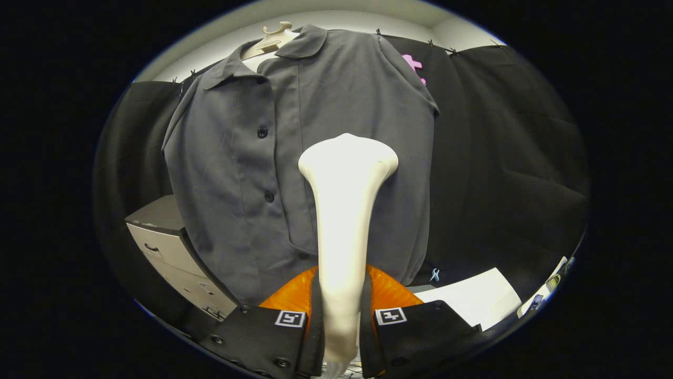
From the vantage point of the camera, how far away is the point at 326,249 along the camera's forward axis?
0.393 feet

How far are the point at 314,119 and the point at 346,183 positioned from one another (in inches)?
4.98

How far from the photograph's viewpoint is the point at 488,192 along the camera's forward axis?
717 millimetres

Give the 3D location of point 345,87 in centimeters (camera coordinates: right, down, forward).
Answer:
(0.7, -16.7, 18.7)

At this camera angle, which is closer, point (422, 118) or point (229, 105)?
point (422, 118)

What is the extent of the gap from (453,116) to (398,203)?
905 millimetres

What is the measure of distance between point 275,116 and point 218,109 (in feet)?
0.382

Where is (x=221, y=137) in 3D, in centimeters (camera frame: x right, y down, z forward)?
(-18.4, -10.4, 20.4)

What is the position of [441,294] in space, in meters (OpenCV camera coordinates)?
(0.445, 0.493, 0.536)

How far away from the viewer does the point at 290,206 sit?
0.736 feet

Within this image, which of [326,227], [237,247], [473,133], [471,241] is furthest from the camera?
[471,241]

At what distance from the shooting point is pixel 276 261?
0.806 ft

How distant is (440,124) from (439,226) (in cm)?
70.9

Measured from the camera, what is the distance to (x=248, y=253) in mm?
248

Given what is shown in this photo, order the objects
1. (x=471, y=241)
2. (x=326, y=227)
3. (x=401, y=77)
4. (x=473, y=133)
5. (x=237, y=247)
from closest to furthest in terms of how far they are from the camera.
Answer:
(x=326, y=227), (x=401, y=77), (x=237, y=247), (x=473, y=133), (x=471, y=241)

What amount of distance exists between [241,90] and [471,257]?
1.439m

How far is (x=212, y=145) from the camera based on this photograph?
20.6 cm

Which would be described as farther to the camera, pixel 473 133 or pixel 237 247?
pixel 473 133

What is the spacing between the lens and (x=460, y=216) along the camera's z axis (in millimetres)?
871

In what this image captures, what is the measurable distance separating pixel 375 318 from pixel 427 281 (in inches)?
59.15

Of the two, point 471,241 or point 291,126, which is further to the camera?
point 471,241

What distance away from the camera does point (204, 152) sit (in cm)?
20.8

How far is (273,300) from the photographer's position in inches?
3.13
